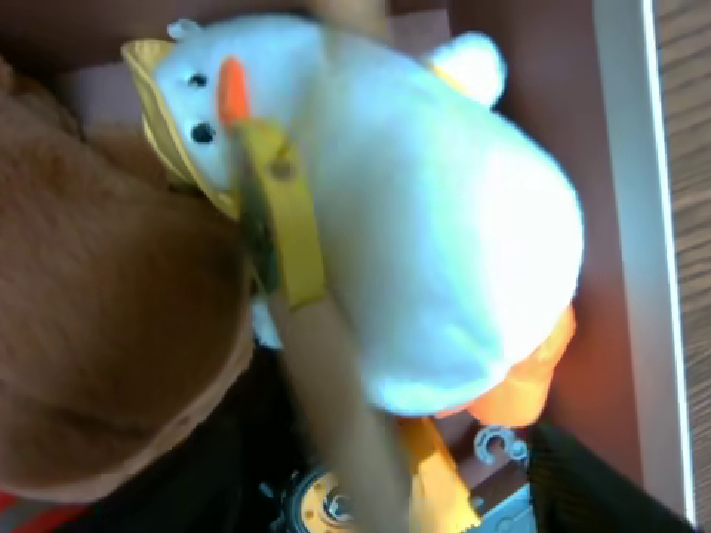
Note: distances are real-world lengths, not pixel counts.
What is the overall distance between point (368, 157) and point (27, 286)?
0.224 feet

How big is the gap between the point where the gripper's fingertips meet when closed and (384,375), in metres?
0.017

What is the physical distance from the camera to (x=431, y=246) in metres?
0.102

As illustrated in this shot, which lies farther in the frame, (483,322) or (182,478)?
(483,322)

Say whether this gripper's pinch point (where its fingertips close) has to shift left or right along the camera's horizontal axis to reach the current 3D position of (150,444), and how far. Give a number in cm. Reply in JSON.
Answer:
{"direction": "left", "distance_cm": 4.6}

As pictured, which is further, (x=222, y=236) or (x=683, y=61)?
(x=683, y=61)

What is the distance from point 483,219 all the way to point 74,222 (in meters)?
0.080

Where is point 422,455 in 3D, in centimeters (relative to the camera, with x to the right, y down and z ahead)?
(1.8, 5.0, 12.6)

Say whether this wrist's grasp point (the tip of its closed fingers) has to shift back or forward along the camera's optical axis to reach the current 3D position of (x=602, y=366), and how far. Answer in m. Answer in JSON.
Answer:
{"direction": "forward", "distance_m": 0.033}

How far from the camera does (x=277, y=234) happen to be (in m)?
0.099

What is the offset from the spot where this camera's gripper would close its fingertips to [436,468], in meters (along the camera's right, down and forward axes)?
(0.016, 0.020, 0.032)

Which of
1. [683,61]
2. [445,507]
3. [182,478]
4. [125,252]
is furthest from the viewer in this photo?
[683,61]

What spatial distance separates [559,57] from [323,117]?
0.193 feet

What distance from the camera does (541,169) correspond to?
10.6cm

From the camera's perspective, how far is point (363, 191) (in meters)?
0.104

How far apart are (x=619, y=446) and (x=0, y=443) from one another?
0.146 metres

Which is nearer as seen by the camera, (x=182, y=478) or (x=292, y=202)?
(x=182, y=478)

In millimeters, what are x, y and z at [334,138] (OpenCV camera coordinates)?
(-5, -28, 107)

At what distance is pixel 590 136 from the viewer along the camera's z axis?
108mm

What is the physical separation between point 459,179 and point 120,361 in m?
0.076

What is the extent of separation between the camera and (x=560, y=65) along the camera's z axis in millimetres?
113

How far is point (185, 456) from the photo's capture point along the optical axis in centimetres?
7.6

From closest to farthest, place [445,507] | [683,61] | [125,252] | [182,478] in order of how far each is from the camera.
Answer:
[182,478] < [125,252] < [445,507] < [683,61]

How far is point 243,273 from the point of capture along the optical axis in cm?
10.9

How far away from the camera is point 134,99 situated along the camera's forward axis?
15.1 centimetres

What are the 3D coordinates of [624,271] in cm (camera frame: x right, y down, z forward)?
(6.2, 0.1, 10.6)

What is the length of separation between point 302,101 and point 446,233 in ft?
0.149
